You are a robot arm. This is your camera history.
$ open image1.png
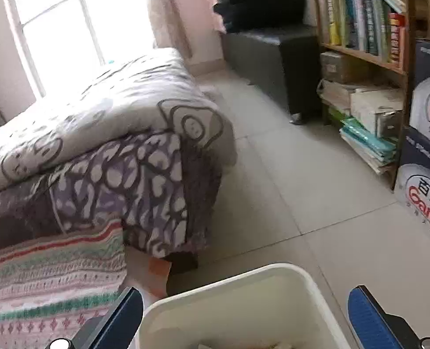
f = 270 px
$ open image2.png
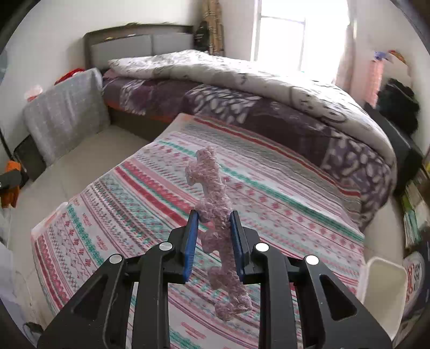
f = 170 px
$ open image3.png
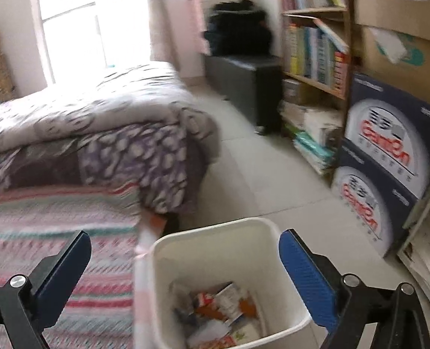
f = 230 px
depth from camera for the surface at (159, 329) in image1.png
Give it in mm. 299
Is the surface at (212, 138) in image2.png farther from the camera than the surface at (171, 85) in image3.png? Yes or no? No.
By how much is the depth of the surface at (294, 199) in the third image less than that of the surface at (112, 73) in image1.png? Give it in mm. 396
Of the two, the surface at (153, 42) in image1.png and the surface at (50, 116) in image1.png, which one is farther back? surface at (153, 42) in image1.png
